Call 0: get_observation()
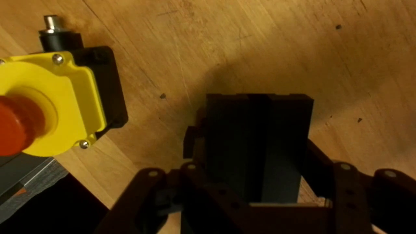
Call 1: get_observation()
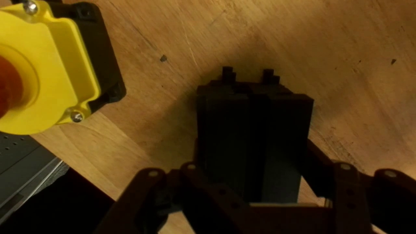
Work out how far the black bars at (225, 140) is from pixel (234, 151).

0.4 in

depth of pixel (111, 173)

9.7 in

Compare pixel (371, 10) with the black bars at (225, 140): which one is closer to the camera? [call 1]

the black bars at (225, 140)

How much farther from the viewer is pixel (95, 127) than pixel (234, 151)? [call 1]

3.3 in

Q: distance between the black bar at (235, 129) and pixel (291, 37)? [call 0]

4.6 in

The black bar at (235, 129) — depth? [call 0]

5.6 in

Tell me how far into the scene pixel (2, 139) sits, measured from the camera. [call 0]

5.8 in

